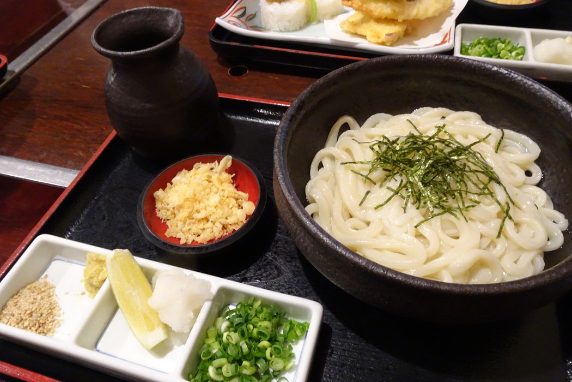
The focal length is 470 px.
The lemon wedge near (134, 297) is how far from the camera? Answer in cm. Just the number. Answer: 26
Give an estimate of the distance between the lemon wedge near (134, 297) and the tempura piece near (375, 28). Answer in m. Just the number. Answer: 0.30
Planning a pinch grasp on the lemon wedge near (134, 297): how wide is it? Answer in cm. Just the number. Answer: 2
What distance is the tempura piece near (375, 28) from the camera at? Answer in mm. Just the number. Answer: 408
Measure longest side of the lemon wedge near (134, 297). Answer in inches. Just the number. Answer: 2
